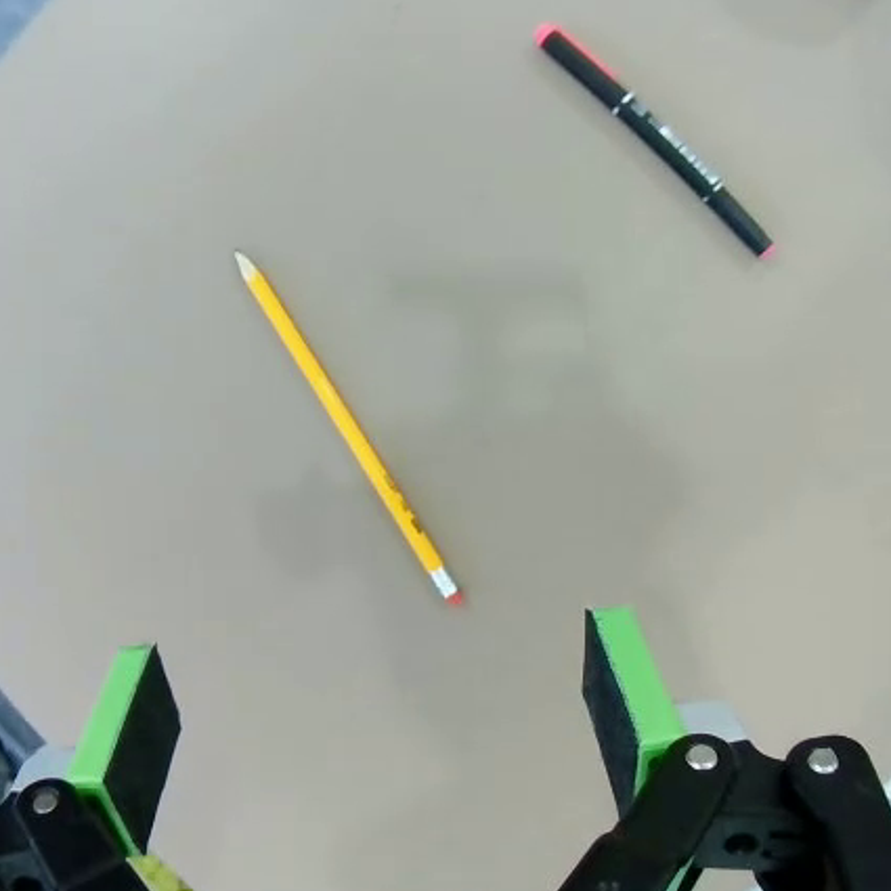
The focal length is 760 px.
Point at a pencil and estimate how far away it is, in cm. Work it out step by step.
Location: (256, 281)
Endpoints: (239, 252), (458, 603)
Apparent size = √((458 − 239)² + (603 − 252)²) = 414 px
Actual size ≈ 18.5 cm
Distance = focal length × actual size / apparent size = 760 × 18.5 / 414 = 34.0 cm
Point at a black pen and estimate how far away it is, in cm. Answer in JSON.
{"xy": [567, 53], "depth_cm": 28.7}
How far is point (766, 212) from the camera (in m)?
0.285
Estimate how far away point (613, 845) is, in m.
0.079
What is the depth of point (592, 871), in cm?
7.6
